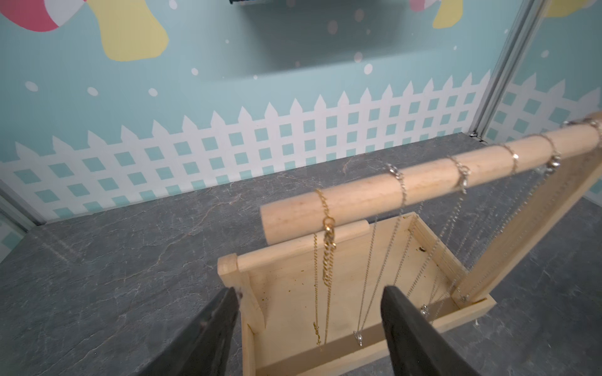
In the gripper's frame, the jewelry display stand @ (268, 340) sits relative to its pointing line, up or down, at 20.2 cm down.
The distance between the lens and the jewelry display stand is 26.9 cm.
Aiming the tool tip at the dowel rail @ (291, 217) without moving forward requires 0.5 cm left and 3.3 cm up.
Along where the gripper points, the separation between its tips and the dowel rail @ (291, 217) is 1.4 cm.
